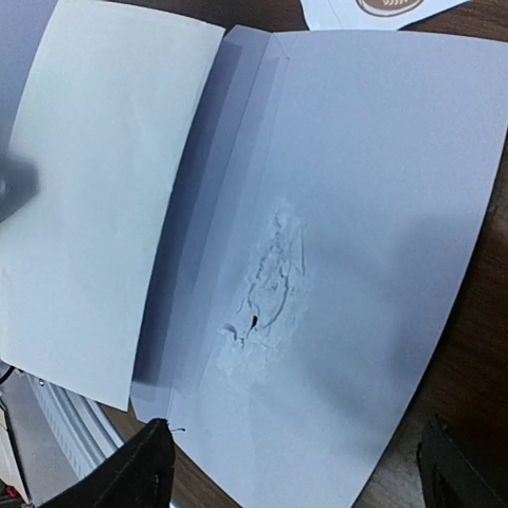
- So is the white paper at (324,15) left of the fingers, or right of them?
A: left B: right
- B
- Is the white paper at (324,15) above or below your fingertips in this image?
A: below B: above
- B
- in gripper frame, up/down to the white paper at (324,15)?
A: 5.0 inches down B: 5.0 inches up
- B
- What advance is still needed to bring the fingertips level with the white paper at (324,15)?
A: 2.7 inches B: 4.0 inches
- B
